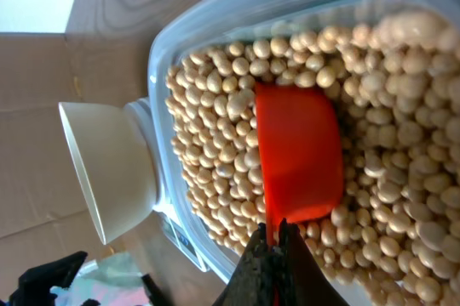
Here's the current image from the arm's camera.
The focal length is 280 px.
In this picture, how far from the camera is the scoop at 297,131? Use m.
0.093 meters.
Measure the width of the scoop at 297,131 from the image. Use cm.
I'd estimate 2.7 centimeters.
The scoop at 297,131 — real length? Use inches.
It measures roughly 1.9 inches.
